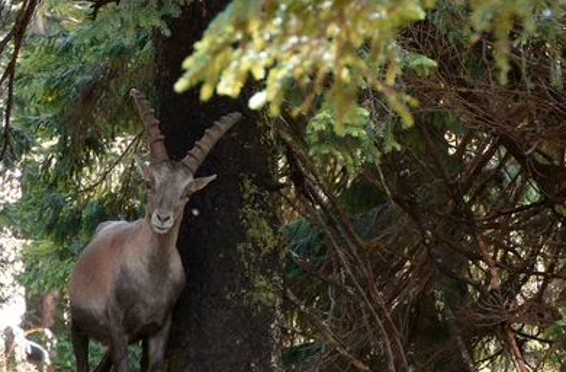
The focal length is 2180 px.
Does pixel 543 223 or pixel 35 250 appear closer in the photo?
pixel 543 223

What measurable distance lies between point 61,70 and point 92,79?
0.86 meters

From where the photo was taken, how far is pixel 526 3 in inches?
309

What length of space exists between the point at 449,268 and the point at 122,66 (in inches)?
155

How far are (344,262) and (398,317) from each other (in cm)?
554

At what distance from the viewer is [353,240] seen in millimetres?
20321

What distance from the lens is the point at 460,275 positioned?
21.8 metres

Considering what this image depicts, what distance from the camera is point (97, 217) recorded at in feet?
87.1

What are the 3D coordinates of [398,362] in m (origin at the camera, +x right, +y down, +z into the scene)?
(1.32, 2.03, 25.09)

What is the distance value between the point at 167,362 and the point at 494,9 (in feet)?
33.0

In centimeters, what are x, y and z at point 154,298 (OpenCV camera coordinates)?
(-101, 89, 1717)

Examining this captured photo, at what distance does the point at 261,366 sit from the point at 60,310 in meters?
37.0

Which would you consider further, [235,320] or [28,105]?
[28,105]

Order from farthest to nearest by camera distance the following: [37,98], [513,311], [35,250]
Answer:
[35,250] > [37,98] > [513,311]

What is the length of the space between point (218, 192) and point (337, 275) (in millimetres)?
6256

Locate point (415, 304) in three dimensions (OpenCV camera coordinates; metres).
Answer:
(1.53, 1.36, 25.20)

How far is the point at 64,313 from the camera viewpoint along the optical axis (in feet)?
160

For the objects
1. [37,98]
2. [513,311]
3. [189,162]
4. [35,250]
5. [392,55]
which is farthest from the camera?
[35,250]

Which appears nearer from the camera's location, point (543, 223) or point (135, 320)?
point (135, 320)

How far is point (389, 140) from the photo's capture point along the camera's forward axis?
16749 mm

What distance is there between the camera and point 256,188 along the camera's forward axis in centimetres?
1769

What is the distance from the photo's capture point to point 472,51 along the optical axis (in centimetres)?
1854

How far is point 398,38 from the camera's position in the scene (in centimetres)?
1669
